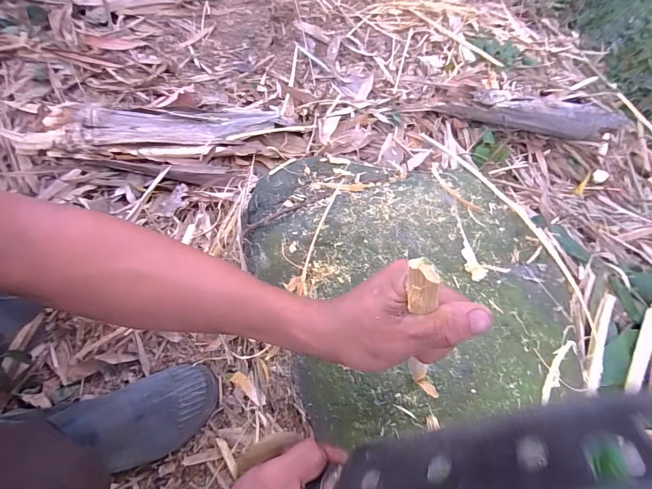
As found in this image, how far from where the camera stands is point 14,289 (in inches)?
9.81

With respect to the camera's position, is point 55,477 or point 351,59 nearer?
point 55,477

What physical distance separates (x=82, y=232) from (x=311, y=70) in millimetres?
903

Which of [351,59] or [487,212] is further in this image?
[351,59]

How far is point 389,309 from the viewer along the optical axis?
0.720 feet

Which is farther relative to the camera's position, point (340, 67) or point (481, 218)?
point (340, 67)

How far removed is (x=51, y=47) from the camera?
33.21 inches

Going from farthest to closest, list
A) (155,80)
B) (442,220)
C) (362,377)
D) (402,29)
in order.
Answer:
(402,29), (155,80), (442,220), (362,377)

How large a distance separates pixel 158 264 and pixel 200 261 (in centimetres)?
3.0

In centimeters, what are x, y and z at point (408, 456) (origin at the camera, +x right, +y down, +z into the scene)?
(5.4, 14.0, 22.5)

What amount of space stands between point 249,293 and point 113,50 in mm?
965

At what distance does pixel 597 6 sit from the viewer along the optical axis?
146.4cm

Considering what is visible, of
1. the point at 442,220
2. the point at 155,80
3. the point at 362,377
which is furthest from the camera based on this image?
the point at 155,80

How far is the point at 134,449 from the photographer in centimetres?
44.0

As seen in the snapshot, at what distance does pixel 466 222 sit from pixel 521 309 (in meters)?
0.120

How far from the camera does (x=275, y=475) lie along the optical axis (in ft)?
0.785

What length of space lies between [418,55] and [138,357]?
1.109 meters

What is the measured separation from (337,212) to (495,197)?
22.7cm

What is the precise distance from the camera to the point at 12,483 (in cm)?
18.7

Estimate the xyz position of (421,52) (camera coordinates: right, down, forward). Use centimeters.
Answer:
(30.5, -61.2, 108.4)

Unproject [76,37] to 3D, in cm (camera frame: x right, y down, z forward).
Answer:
(-64.3, -53.2, 87.7)

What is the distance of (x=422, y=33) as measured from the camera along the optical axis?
1101 millimetres

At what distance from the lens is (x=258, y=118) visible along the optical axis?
0.775m
